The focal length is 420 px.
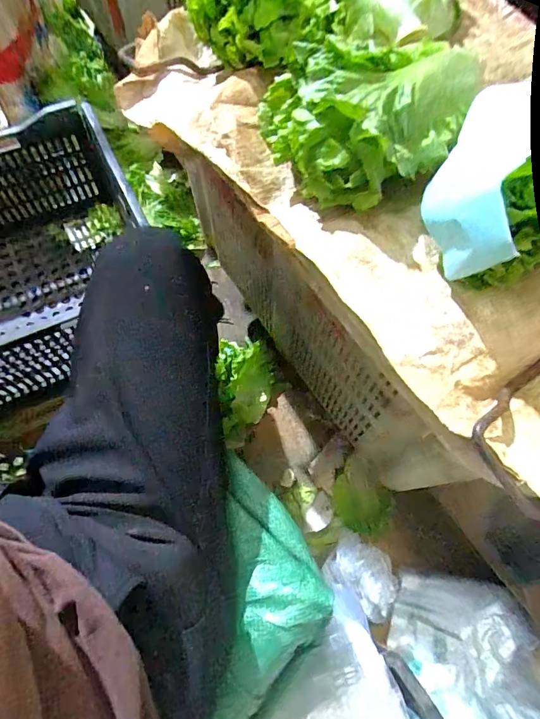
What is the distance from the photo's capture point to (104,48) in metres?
1.075

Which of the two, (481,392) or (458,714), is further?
(458,714)

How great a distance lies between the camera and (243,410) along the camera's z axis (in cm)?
81.2

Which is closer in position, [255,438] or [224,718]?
[224,718]

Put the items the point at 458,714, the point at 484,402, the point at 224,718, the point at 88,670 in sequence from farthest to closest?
the point at 458,714
the point at 224,718
the point at 484,402
the point at 88,670

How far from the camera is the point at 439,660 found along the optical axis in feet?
2.186

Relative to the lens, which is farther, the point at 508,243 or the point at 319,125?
the point at 319,125

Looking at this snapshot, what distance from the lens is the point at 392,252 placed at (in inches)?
14.32

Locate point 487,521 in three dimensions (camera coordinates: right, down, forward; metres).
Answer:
(0.361, 0.269, 0.692)

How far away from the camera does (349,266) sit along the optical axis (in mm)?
350

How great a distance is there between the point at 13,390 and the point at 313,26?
0.672 meters

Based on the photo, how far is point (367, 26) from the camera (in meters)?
0.441

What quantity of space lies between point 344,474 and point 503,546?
0.898 ft

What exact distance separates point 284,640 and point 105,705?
18.5 centimetres

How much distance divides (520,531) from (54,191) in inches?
40.61

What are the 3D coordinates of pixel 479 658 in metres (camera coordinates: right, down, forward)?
(0.332, 0.473, 0.661)

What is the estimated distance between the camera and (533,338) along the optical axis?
1.123 feet

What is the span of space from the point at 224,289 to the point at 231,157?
0.544 meters

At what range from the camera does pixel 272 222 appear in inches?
15.65

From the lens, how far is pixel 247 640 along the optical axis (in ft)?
1.267

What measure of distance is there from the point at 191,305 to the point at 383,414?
1.229ft

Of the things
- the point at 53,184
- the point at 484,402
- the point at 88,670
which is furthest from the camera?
the point at 53,184

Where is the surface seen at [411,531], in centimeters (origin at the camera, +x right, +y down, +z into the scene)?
(25.4, 30.9, 74.8)
